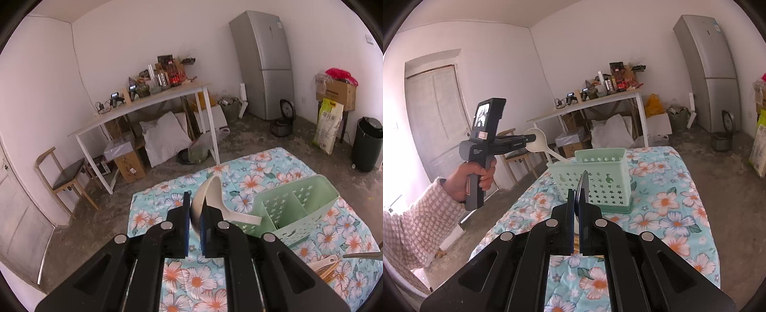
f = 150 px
| distance between the green caddy near (294, 211) and the flowered bench near (198, 283) | 0.20 m |
| distance between the point at (242, 85) and the point at (272, 92) | 0.48 m |
| distance between the point at (288, 167) and the point at (278, 94) | 1.77 m |
| distance between the point at (271, 65) and the point at (164, 80) | 1.37 m |
| depth reading for the green caddy near (294, 211) | 0.19 m |
| depth at the flowered bench near (198, 283) | 0.19 m |
| the point at (242, 85) z distance from camera | 1.86 m |
| the point at (288, 167) camera range | 0.37 m |
